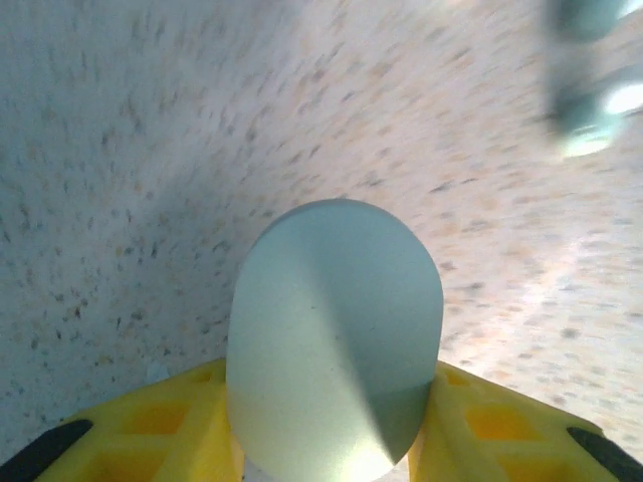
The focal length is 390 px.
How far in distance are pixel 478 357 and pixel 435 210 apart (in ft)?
0.17

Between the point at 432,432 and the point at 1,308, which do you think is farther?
the point at 1,308

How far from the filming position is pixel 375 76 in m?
0.13

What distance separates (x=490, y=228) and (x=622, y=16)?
0.08 metres

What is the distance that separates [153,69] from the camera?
0.12 meters

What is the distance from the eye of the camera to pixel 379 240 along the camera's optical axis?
0.07 metres

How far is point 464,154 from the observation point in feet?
0.42

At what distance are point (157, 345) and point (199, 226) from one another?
0.135 feet

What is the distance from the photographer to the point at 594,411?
13.2 cm

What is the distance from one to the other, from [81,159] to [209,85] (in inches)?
1.86

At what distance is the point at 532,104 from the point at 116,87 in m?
0.14

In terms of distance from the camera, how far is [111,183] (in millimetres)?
125

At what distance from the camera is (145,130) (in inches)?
4.93

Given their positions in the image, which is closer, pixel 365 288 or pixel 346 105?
pixel 365 288

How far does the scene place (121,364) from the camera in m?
0.13

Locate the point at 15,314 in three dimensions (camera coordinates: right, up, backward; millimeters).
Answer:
(-98, -24, -124)

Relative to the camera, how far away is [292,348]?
0.07 m

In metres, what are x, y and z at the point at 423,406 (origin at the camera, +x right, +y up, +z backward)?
(0.020, -0.032, -0.075)

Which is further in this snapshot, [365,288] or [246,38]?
[246,38]

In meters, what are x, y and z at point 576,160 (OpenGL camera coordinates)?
(0.086, 0.027, -0.131)

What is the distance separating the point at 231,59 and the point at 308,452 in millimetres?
115
